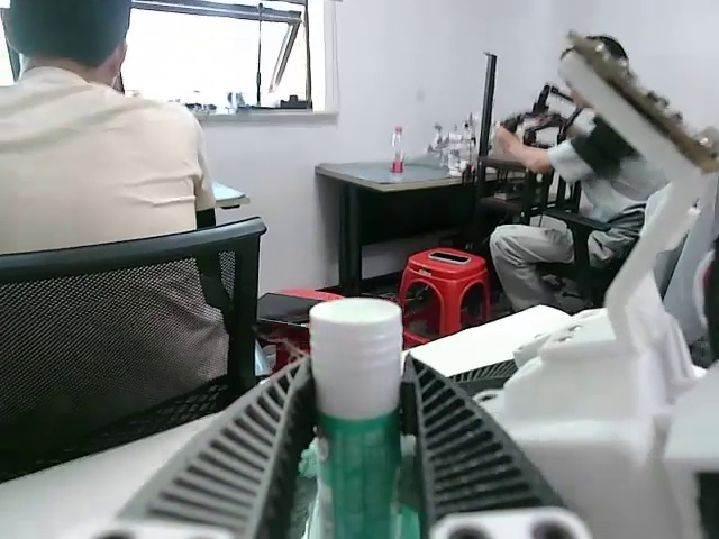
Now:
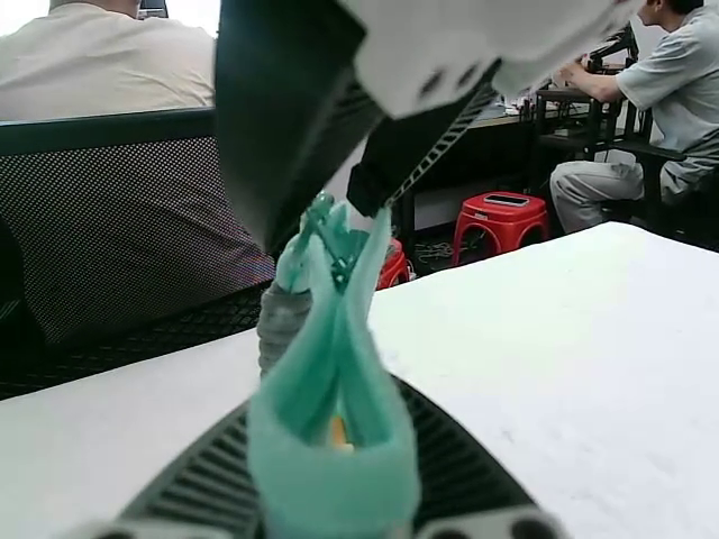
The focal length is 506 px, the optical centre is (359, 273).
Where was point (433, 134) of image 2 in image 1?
moved
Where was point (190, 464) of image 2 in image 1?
on the gripper
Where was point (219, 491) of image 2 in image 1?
on the gripper
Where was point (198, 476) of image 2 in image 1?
on the gripper
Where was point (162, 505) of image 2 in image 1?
on the gripper
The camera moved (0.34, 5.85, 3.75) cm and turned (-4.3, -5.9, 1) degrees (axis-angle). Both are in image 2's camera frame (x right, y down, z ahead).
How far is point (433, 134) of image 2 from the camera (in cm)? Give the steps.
Same point in image 1: it moved, so can't triangulate
Depth ~ 13.2 cm
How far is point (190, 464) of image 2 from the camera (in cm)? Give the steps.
Same point in image 1: it moves with the camera, so can't triangulate
Depth ~ 9.0 cm
